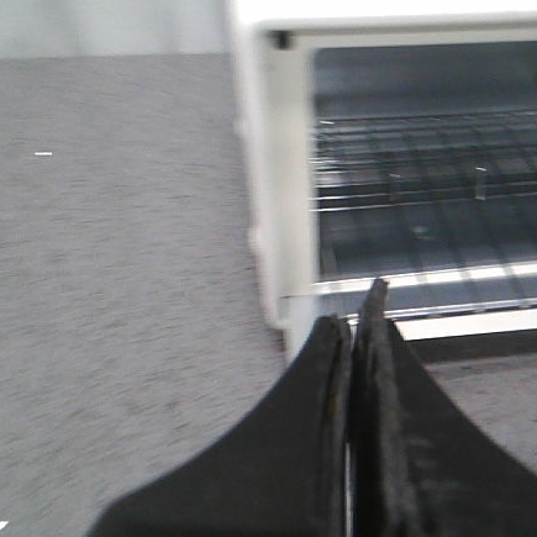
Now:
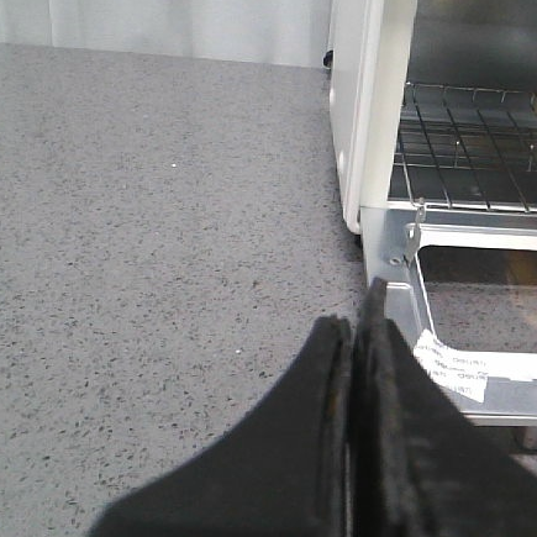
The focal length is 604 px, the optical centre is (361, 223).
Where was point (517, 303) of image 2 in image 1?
[478, 387]
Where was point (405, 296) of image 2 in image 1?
hidden
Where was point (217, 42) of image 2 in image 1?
[109, 35]
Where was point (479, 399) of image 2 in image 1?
out of view
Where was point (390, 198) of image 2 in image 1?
[321, 278]
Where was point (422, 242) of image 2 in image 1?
hidden
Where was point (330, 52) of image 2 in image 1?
hidden
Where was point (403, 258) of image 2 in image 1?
hidden
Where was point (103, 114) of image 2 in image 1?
out of view
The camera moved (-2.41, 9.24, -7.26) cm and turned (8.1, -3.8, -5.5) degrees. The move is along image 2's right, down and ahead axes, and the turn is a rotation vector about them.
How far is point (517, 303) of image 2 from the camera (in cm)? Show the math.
In image 1: (478, 387)
Lens distortion: small
With the camera's turn undone = (478, 387) rotated by (-8.1, 3.8, 5.5) degrees = (506, 500)
Shift in y = 500 - 303 = 197 px
Pixels from centre = 500 - 223 = 277 px
Depth = (focal length * move down - pixels from centre * move ahead) / shift = (604 * 9.24 - 277 * (-7.26)) / 197 = (5580.96 - (-2011.02)) / 197 = 7591.98 / 197 = 38.5 cm
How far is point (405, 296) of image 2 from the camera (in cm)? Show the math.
In image 1: hidden, so can't triangulate
Depth by eye ~ 32.3 cm
